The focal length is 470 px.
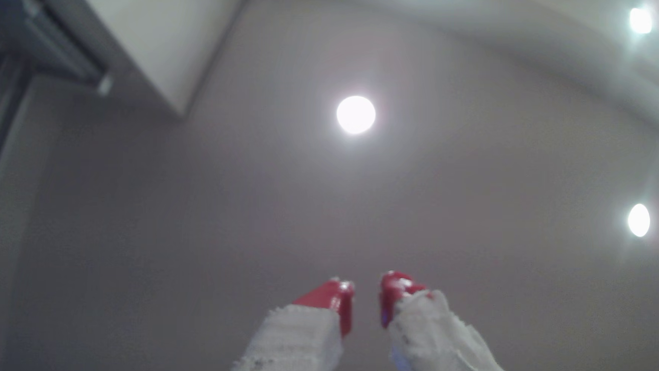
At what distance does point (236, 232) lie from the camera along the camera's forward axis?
2.773 ft

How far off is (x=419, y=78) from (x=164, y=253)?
604 mm

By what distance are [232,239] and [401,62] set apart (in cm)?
47.6

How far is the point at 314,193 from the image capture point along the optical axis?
856mm

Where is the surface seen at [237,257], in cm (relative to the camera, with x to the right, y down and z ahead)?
(-17.0, 13.2, 83.8)

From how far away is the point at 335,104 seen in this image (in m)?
0.882

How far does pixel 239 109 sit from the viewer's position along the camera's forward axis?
2.889ft

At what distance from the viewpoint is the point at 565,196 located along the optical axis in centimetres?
85.2

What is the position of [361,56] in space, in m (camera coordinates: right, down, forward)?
(0.064, -0.258, 0.899)

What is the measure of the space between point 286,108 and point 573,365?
80.8 cm

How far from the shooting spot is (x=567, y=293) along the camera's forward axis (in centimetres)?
82.0

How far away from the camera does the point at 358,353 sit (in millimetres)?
796

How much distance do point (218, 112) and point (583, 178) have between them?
0.767 m

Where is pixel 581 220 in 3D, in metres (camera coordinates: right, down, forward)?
(0.527, 0.072, 0.844)

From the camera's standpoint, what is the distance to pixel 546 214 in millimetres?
847

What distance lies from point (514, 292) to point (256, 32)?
736 mm

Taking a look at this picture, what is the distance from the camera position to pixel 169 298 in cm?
82.6

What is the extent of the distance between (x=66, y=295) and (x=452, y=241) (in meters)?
0.812
